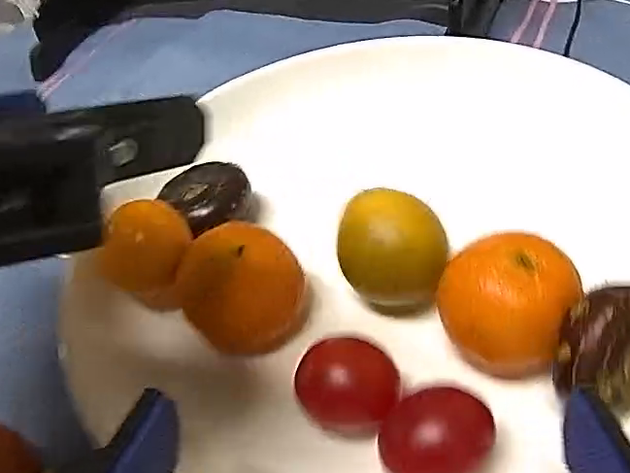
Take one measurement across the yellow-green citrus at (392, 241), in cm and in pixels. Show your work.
True size ~ 4.0 cm
Opposite edges: (371, 305), (408, 194)
Apparent size = sqrt((408 - 371)**2 + (305 - 194)**2) = 117 px
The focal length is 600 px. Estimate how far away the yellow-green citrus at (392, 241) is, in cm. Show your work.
Distance from the camera = focal length * true size / apparent size = 600 * 4.0 / 117 = 20.5 cm
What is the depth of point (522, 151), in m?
0.261
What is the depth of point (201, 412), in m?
0.186
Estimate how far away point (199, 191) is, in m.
0.232
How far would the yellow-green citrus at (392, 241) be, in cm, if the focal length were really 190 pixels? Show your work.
Distance from the camera = focal length * true size / apparent size = 190 * 4.0 / 117 = 6.5 cm
